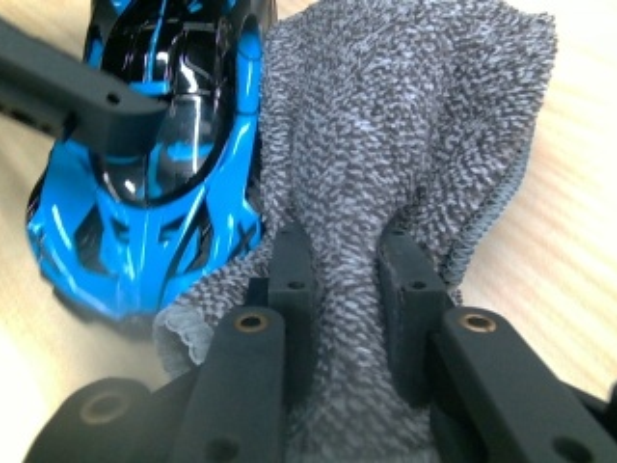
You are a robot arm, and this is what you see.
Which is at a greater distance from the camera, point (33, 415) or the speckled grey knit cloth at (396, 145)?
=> Point (33, 415)
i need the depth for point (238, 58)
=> 134 mm
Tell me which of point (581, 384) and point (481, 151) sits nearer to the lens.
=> Point (481, 151)
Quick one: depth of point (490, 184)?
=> 86 mm
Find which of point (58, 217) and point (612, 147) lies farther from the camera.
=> Point (612, 147)
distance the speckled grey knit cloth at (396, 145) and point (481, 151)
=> 19 mm
